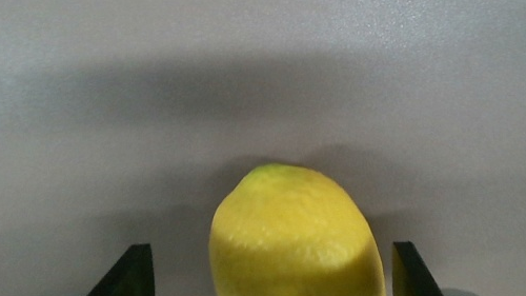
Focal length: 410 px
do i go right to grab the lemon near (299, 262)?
Yep.
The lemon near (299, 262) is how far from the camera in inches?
It's about 5.4 inches away.
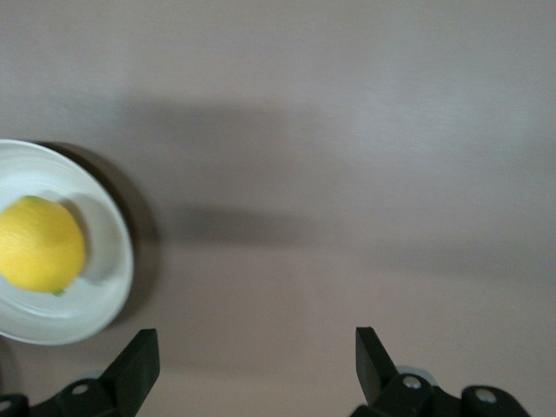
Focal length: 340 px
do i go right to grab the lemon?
Nope.
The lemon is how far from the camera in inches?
It's about 10.5 inches away.
